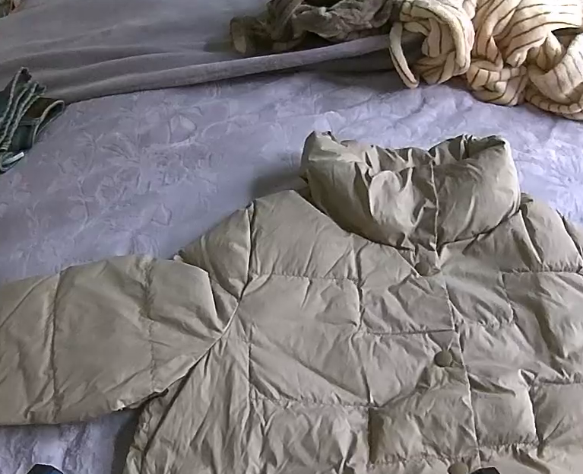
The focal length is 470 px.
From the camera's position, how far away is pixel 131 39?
2.658 ft

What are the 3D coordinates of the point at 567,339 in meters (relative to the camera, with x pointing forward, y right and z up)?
(0.375, 0.258, -0.082)

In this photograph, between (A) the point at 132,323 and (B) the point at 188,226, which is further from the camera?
(B) the point at 188,226

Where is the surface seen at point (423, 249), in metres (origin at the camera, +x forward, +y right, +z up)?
(0.457, 0.132, -0.009)

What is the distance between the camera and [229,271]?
438mm

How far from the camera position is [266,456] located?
32.9 centimetres

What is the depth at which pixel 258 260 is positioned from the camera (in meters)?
0.44

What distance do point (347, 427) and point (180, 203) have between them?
320 millimetres

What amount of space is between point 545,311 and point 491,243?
8.9 cm

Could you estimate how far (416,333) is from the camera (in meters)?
0.40

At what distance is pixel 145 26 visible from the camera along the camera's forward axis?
2.809 ft

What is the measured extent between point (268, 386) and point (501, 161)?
33.0 cm

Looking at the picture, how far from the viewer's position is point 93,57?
76.4 cm

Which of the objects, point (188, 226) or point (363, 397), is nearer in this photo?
point (363, 397)

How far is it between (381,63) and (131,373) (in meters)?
0.58

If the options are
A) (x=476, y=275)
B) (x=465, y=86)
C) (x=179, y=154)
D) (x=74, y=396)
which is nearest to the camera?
(x=74, y=396)

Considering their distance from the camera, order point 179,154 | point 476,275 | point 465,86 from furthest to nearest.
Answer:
point 465,86 > point 179,154 > point 476,275

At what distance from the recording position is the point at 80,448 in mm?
354

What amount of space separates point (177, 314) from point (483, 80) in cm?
56.9

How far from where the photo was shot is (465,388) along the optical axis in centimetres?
35.0

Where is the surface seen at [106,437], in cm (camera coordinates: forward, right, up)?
(36.3, -16.4, -17.2)

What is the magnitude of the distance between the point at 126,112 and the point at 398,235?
1.506ft

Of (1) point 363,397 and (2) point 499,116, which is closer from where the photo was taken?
(1) point 363,397
